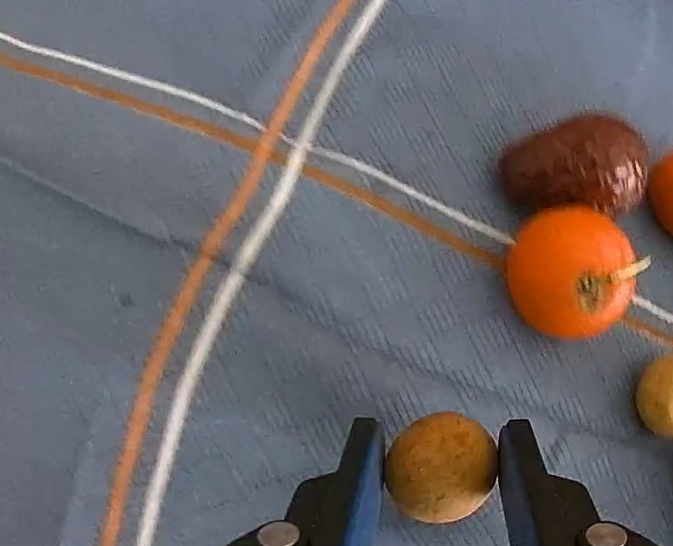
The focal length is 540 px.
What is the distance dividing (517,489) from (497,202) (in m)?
0.092

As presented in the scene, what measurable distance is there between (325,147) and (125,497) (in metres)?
0.111

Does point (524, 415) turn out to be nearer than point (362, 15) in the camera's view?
Yes

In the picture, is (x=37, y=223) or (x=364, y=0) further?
(x=364, y=0)

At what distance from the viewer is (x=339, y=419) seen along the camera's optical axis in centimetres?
13.6

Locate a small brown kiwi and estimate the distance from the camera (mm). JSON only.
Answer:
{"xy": [441, 466], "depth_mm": 107}

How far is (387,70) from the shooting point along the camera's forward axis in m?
0.163

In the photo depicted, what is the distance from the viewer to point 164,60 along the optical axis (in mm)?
155

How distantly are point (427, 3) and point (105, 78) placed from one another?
11.1cm

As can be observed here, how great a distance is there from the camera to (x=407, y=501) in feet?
0.367

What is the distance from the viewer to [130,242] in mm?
140

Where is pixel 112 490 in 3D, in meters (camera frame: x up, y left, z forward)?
(-0.055, 0.060, 0.124)

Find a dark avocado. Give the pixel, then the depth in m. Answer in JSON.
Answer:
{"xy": [575, 166], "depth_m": 0.136}

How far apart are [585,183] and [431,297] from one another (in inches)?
2.12

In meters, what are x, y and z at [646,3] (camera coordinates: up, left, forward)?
(0.120, -0.129, 0.185)

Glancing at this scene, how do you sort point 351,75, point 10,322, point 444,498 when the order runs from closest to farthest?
point 444,498, point 10,322, point 351,75

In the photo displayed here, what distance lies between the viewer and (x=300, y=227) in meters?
0.147

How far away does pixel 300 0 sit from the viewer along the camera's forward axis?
0.545ft

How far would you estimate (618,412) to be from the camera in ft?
0.473
